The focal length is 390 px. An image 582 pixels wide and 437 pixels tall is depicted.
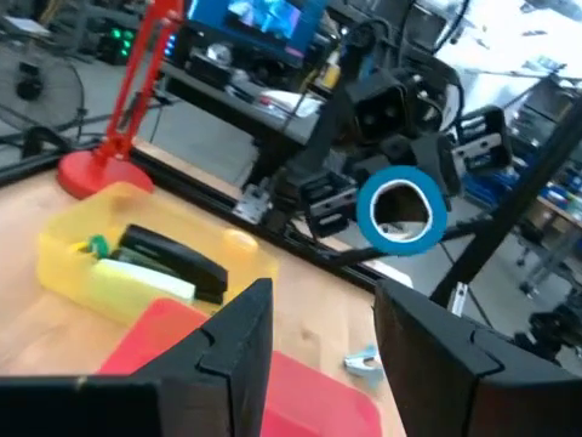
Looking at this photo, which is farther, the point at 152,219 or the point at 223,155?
the point at 223,155

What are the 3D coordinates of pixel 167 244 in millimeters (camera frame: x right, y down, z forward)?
(-154, 33, 487)

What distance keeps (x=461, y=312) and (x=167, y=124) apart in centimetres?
319.8

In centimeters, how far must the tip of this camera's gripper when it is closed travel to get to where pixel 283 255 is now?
62.5

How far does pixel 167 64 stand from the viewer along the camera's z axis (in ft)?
3.296

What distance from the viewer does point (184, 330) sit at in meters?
0.395

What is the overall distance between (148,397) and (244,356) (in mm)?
34

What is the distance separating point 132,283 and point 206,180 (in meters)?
0.486

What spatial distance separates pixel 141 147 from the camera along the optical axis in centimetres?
82.1

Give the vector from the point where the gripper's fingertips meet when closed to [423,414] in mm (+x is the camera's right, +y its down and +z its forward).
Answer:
(18, 18, -33)

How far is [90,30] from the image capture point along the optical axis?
13.234ft

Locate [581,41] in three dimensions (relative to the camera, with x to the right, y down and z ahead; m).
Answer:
(2.759, -1.678, 3.757)

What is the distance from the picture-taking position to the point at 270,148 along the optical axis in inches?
40.17

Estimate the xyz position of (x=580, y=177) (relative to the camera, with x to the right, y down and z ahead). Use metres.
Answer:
(3.251, -0.457, 4.432)

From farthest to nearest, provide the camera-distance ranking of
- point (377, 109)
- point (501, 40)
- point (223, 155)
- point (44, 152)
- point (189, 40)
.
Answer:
point (501, 40) → point (223, 155) → point (189, 40) → point (44, 152) → point (377, 109)

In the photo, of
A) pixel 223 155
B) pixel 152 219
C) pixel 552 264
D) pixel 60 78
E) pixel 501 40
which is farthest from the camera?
pixel 552 264

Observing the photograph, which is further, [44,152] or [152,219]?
[44,152]

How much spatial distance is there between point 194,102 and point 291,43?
0.540 m

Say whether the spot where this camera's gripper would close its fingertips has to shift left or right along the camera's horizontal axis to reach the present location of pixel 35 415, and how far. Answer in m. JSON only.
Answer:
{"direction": "left", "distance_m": 0.032}

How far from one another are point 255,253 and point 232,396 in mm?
504

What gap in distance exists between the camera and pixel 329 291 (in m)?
0.696

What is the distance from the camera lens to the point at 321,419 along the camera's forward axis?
16.37 inches

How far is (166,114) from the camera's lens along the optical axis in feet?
11.952

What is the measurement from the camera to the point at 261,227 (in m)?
0.752

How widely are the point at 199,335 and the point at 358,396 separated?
383 millimetres

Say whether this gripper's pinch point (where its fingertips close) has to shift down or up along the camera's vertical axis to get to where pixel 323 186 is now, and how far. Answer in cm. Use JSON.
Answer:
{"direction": "up", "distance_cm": 4.8}
